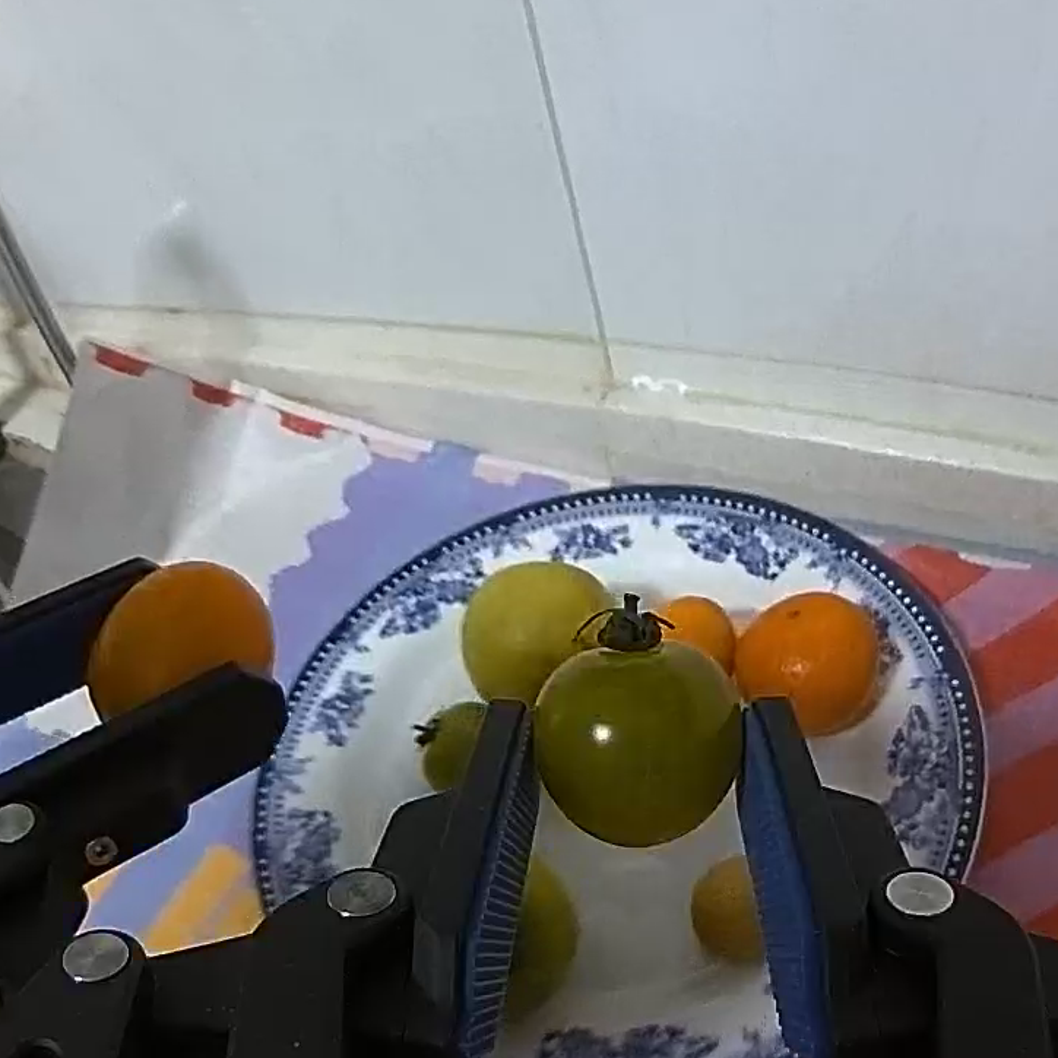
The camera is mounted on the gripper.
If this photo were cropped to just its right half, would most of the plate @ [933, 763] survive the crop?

yes

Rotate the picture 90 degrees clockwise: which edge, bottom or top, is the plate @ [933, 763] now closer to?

bottom

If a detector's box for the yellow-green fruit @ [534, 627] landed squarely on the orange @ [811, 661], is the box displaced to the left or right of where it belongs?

right

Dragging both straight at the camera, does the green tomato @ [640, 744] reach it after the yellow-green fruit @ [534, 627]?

no

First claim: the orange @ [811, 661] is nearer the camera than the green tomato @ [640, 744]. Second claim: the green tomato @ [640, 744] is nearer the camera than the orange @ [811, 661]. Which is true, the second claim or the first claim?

the second claim

